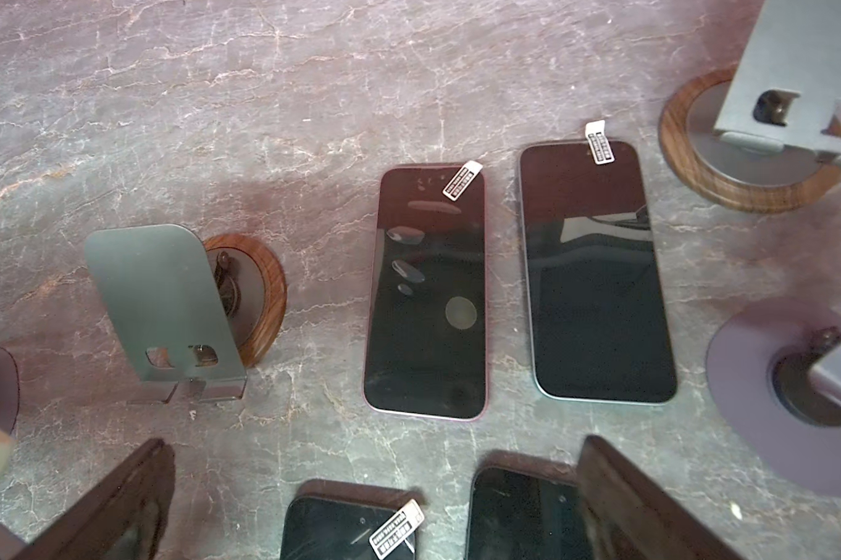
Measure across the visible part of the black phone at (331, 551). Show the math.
True size ≈ 7.1 cm
Opposite edges: (280, 551), (414, 551)
Size in pixels = 414 - 280 = 134 px
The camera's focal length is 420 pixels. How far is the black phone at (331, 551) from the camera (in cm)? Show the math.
Depth = focal length · true size / size in pixels = 420 · 7.1 / 134 = 22.3 cm
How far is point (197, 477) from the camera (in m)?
0.250
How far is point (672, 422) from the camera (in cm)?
21.5
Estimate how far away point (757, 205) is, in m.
0.239
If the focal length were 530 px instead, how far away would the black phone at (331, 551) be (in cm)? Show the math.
Depth = focal length · true size / size in pixels = 530 · 7.1 / 134 = 28.1 cm
